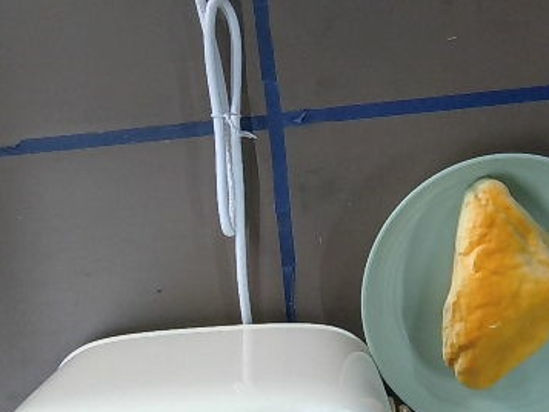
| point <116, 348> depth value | 48 cm. |
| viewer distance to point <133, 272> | 51 cm. |
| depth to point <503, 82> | 49 cm. |
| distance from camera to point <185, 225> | 50 cm. |
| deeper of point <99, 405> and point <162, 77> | Point <162, 77>. |
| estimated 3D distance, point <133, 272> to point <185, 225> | 5 cm. |
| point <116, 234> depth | 51 cm. |
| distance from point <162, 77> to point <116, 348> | 19 cm. |
